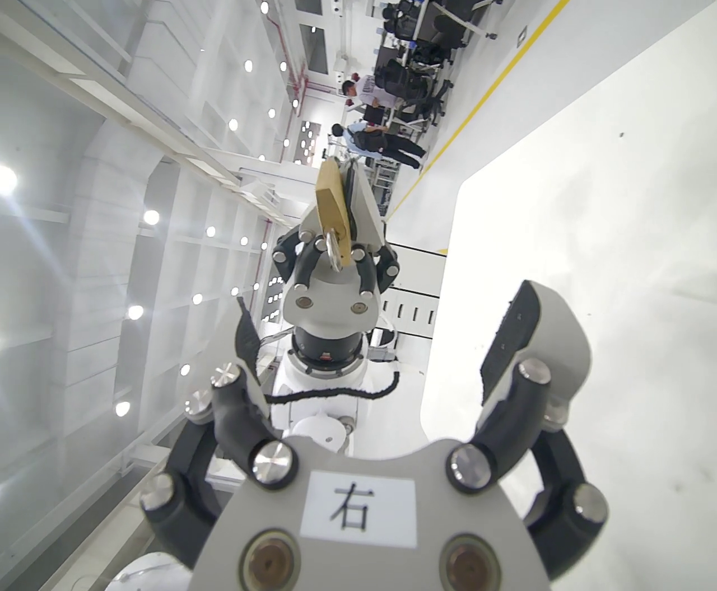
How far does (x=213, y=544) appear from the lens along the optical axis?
0.05 m

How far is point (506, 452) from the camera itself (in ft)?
0.23

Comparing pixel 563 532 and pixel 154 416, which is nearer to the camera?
pixel 563 532

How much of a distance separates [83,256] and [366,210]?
4553 mm

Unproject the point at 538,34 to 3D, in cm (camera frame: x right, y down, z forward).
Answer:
(122.5, -170.6, 180.6)

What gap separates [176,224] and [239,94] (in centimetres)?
314.9

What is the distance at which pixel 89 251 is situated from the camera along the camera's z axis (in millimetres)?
3176

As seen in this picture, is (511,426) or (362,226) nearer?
(511,426)

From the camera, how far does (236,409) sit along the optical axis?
8.2 centimetres

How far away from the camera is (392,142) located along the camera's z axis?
4.70 meters

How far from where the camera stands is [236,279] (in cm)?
689.0

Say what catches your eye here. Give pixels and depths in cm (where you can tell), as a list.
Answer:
- key (333, 251)
- brass lock (331, 211): 16.2 cm

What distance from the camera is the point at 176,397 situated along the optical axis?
5.59 metres

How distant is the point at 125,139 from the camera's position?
131.97 inches

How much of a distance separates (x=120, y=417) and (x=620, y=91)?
6.36 meters

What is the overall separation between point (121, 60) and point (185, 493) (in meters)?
5.09

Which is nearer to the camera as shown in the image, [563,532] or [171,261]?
[563,532]

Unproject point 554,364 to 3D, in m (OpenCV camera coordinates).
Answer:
(0.063, 0.029, 0.087)
